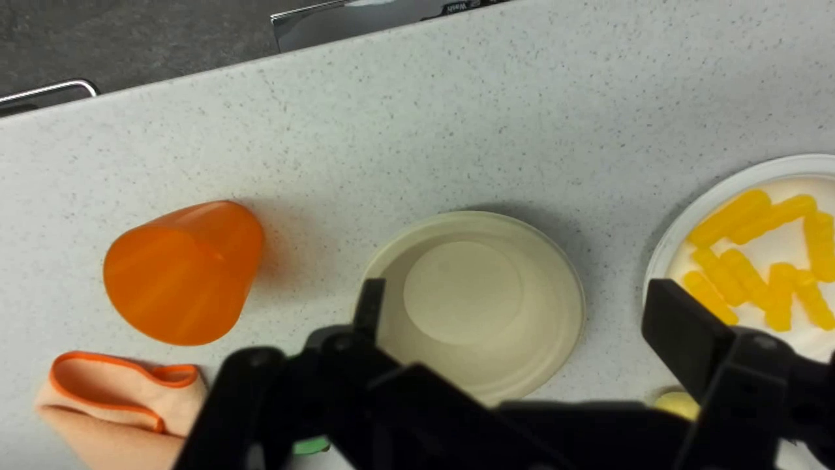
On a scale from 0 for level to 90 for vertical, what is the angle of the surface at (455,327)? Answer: 1 deg
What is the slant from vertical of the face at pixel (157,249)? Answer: 87 deg
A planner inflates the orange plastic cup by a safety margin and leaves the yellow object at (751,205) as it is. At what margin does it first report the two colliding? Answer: 0.284 m
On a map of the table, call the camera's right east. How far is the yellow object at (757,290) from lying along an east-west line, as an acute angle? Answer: 47 deg
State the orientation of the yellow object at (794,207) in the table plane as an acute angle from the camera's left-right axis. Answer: 28 deg
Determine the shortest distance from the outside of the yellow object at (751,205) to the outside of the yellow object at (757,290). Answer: 0.015 m
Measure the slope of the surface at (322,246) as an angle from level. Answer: 0 deg
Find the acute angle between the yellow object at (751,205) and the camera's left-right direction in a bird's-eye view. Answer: 38 deg
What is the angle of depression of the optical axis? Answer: 68 deg
